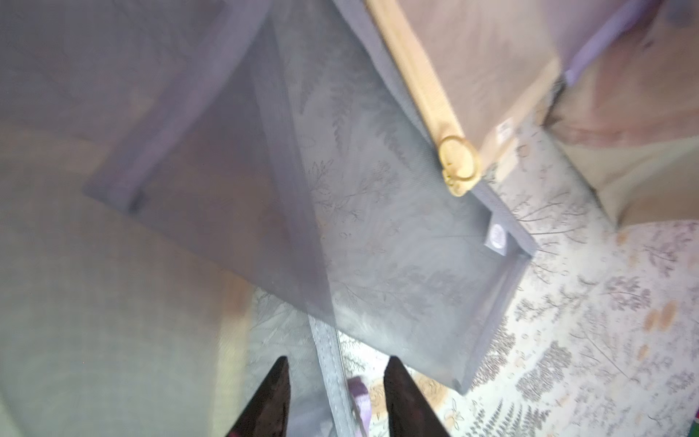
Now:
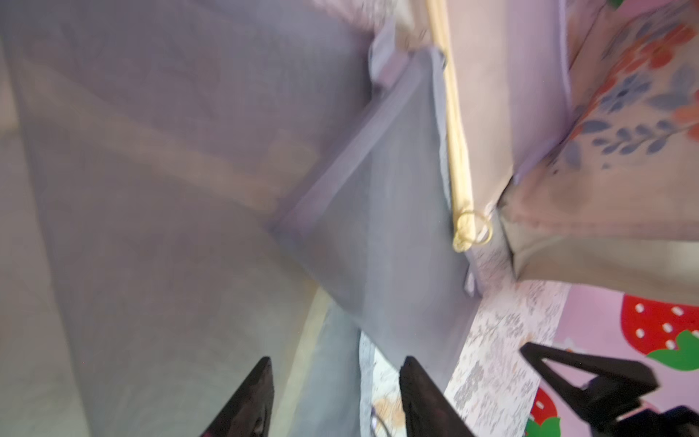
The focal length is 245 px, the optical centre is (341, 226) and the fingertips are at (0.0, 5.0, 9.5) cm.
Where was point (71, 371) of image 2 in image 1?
out of view
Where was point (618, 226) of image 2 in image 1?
out of view
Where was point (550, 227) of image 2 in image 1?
[642, 134]
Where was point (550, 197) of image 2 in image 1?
[638, 87]
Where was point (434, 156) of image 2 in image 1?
[370, 73]
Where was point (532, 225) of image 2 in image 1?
[609, 139]
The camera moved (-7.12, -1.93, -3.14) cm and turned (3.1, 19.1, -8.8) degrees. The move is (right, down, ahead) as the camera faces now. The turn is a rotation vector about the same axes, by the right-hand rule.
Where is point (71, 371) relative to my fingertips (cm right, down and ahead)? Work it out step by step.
In image 1: out of view, so can't triangulate
Depth by eye ≈ 7.8 cm
Right of the camera ≈ -8.7 cm
Down from the camera ≈ 4.4 cm
Offset = (right, down, depth) - fingertips = (-8.7, 4.4, 7.8) - (0.0, 5.0, 9.5) = (-8.7, -0.6, -1.7) cm
Is that point where the fingertips would close? no
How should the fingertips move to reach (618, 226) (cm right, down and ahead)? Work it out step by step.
In image 1: out of view, so can't triangulate
Depth by eye ≈ 20.8 cm
Right of the camera = (x - centre x) * depth / focal length = (618 - 341) * 20.8 / 245 = 23.5 cm
Down from the camera = (y - centre y) * depth / focal length = (226 - 226) * 20.8 / 245 = 0.0 cm
Offset = (right, down, depth) - fingertips = (23.5, 0.0, 20.8) - (0.0, 5.0, 9.5) = (23.5, -5.0, 11.3) cm
Is that point where the fingertips would close? no
